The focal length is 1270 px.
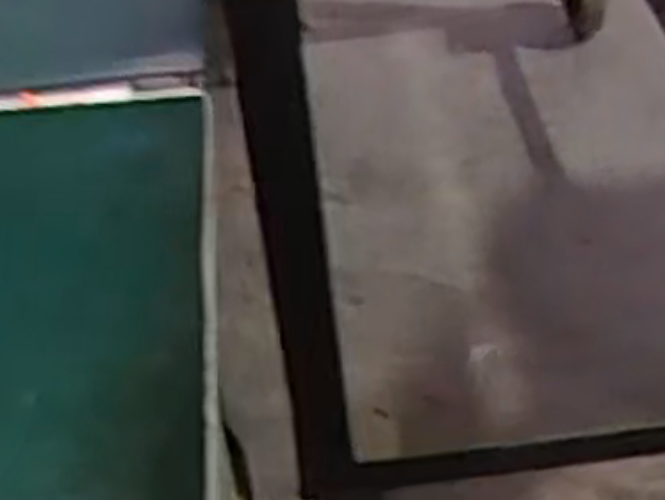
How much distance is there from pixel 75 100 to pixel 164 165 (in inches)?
3.05

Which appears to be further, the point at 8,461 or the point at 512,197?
the point at 512,197

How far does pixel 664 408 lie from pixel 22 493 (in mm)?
1083

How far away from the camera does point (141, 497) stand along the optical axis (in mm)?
481

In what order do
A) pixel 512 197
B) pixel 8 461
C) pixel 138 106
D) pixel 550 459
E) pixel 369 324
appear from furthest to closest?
pixel 512 197 → pixel 369 324 → pixel 550 459 → pixel 138 106 → pixel 8 461

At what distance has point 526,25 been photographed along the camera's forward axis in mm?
2144

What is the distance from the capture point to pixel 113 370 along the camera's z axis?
53.5cm

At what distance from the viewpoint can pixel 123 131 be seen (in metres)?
0.655

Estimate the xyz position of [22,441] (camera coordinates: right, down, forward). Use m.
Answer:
(-0.124, 0.077, 0.501)

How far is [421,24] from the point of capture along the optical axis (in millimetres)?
2106

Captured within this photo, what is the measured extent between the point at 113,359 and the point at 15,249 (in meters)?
0.087

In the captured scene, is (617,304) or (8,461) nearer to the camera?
(8,461)

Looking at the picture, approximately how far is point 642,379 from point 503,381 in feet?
0.538

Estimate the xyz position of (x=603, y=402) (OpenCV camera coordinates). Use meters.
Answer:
(0.309, 0.174, 1.445)

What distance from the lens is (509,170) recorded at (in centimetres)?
182.1

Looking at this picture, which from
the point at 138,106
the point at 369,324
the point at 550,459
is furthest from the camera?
the point at 369,324

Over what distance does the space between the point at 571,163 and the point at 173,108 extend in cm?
121.6

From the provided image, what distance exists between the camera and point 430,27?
6.959 feet

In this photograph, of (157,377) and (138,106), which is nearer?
(157,377)

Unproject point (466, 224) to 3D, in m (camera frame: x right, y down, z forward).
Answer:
(0.180, -0.034, 1.709)

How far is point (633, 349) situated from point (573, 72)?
50.5 cm

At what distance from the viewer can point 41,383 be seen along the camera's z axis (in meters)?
0.526

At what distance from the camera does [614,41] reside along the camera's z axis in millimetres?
1867
